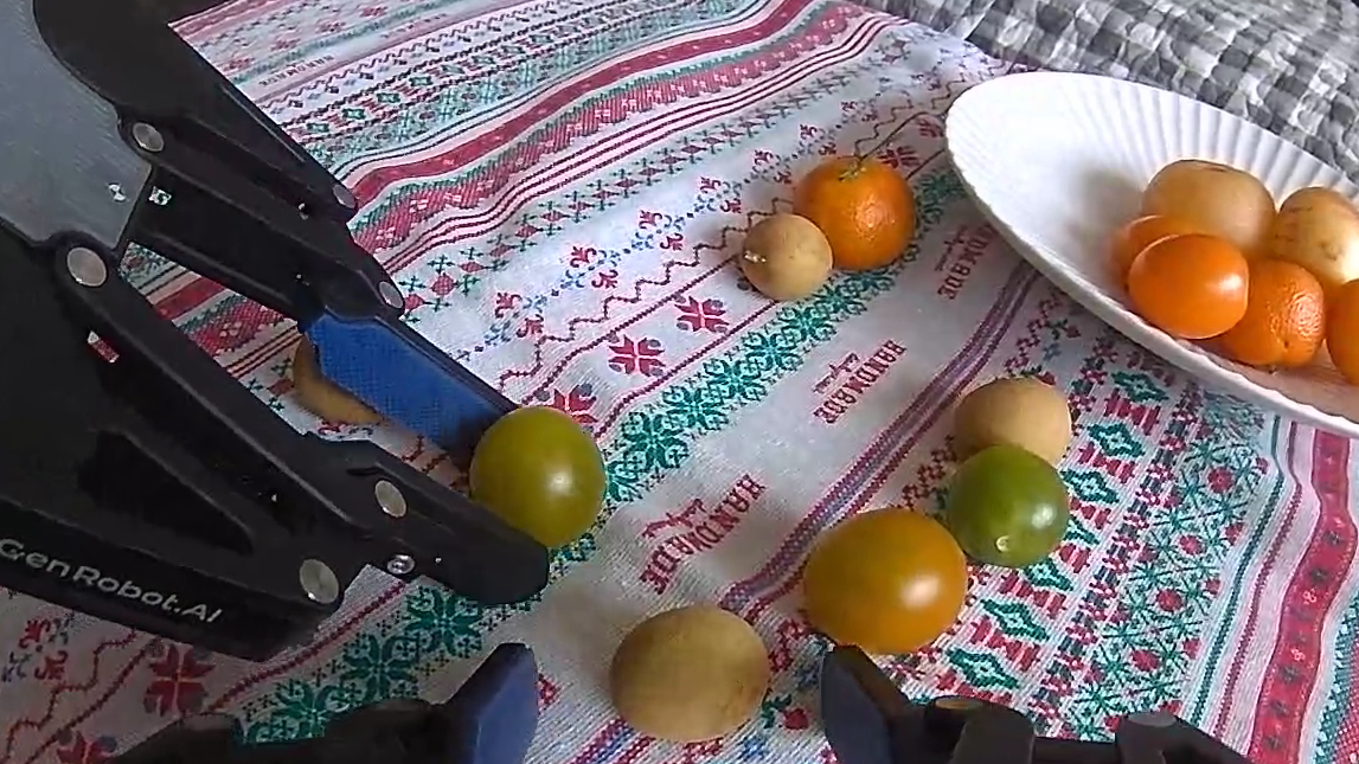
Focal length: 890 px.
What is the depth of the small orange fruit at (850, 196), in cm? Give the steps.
Real size ~ 3.6 cm
Edges: (826, 162), (896, 258)
Apparent size = sqrt((896 - 826)**2 + (258 - 162)**2) = 119 px
Distance from the camera = focal length * real size / apparent size = 890 * 3.6 / 119 = 26.9 cm
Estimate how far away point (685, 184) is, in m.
0.28
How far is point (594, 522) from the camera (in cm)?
19.3
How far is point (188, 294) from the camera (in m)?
0.24
